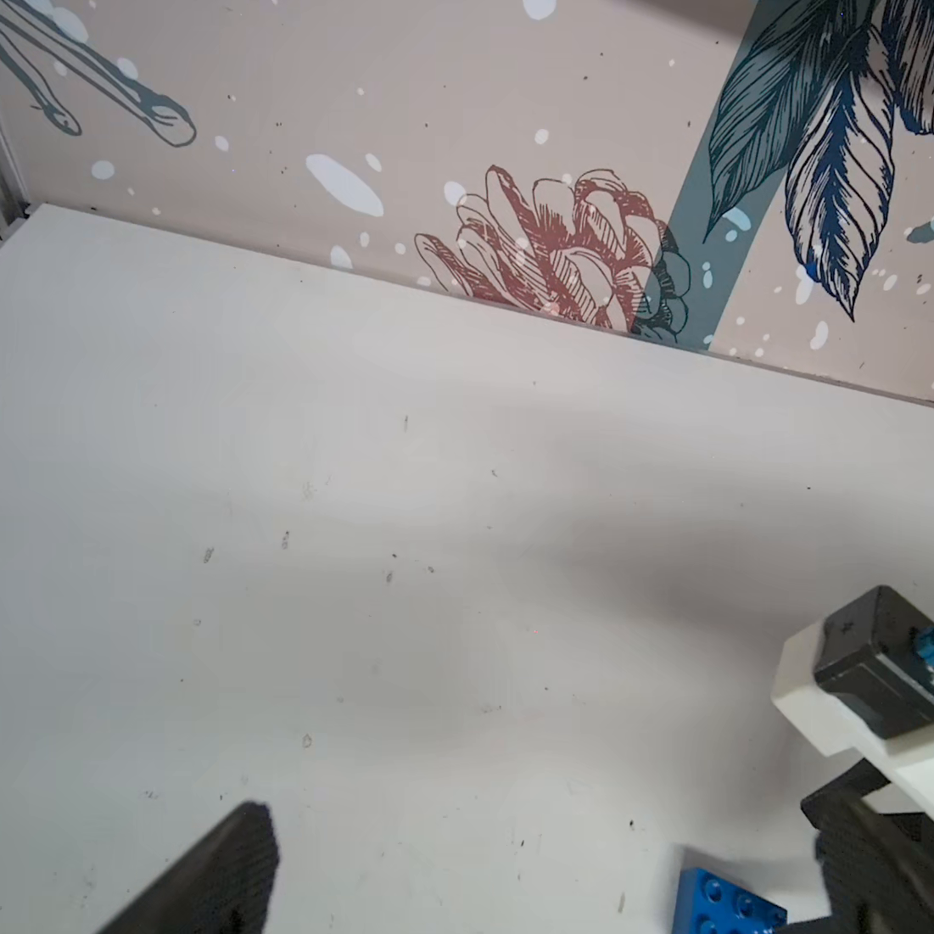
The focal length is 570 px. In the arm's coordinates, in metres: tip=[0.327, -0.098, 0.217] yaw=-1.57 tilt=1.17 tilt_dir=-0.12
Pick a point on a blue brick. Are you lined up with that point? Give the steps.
Blue brick: pixel (721, 916)
Going straight down, the gripper lands at: (415, 927)
Gap right in the image ≈ 0.137 m
Gap up in the image ≈ 0.005 m
Image right, in the arm's axes = (cos(yaw), sin(yaw)) = (cos(-1.57), sin(-1.57)) = (0.001, -1.000)
Image up, in the arm's axes = (-sin(yaw), cos(yaw)) = (1.000, 0.001)
Move = gap right * image right + gap up * image up = 0.137 * (0.001, -1.000) + 0.005 * (1.000, 0.001) = (0.005, -0.137) m
Target = tip + move = (0.327, -0.098) + (0.005, -0.137) = (0.332, -0.235) m
Distance to move = sqrt(0.005^2 + (-0.137)^2) = 0.137 m
Lined up (within 0.02 m)? 0.137 >= 0.02, so no
